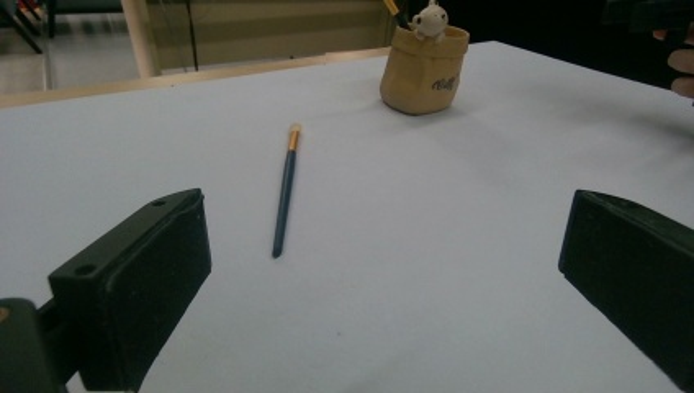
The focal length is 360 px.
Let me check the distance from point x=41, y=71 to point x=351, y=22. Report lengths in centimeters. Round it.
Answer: Close to 203 centimeters.
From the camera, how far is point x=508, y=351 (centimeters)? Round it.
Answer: Estimated at 17 centimeters.
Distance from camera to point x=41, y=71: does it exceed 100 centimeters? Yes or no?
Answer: yes
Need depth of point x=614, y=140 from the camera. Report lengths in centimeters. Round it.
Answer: Looks like 36 centimeters.
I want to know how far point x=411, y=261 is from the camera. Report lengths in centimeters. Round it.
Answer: About 21 centimeters.
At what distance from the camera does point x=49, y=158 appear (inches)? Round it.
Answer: I'd estimate 10 inches.
